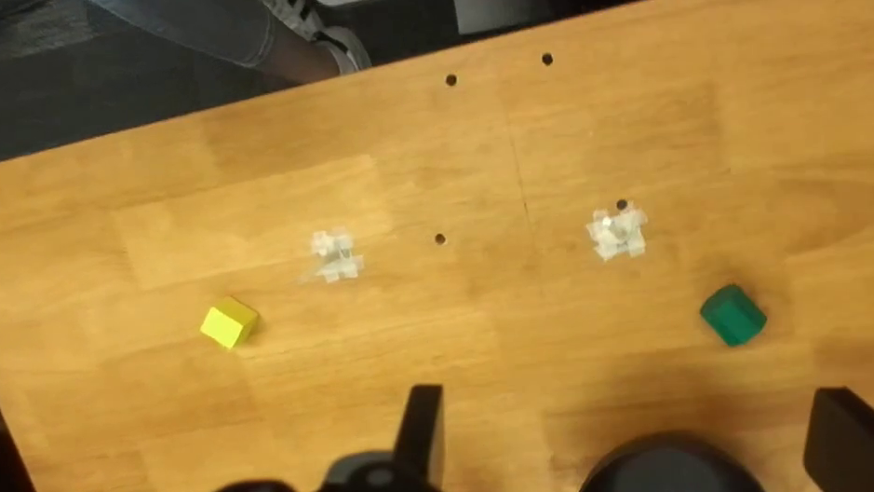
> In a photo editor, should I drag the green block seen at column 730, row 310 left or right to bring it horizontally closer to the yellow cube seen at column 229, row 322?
left
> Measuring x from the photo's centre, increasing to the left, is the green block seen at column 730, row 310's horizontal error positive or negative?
negative
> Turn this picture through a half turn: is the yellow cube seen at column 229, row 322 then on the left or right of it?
right
